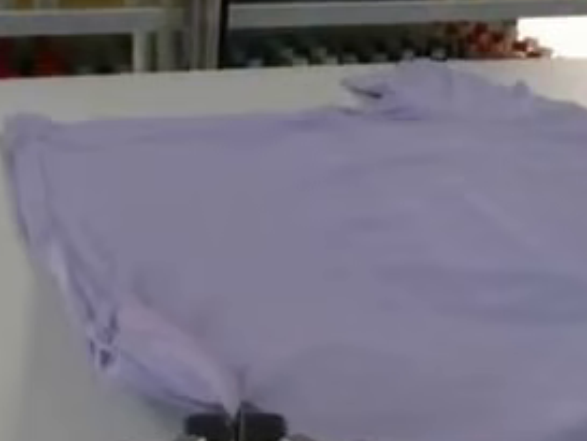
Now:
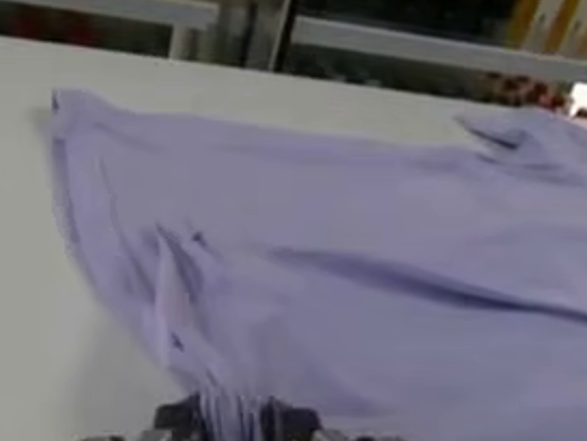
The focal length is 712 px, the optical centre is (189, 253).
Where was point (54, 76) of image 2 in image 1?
[6, 105]
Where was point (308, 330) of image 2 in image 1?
[187, 257]
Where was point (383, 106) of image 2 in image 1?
[283, 82]
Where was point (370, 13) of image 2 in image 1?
out of view
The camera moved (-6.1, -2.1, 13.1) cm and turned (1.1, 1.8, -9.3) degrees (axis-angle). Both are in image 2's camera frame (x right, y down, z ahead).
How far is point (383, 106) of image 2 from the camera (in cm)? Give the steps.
Match in image 1: (283, 82)
Lens distortion: small
With the camera's turn undone = (283, 82) rotated by (-1.1, -1.8, 9.3) degrees = (285, 112)
Disparity in x = 285 − 383 = -98 px
Pixels from centre = 285 − 189 = 96 px
Depth = (focal length × move right − pixels from centre × move ahead) ÷ disparity = (712 × (-6.1) − 96 × 13.1) ÷ (-98) = (-4343.2 − 1257.6) ÷ (-98) = -5600.8 ÷ (-98) = 57.2 cm
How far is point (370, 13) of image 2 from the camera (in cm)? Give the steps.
Match in image 1: out of view, so can't triangulate
Depth ≈ 114.7 cm
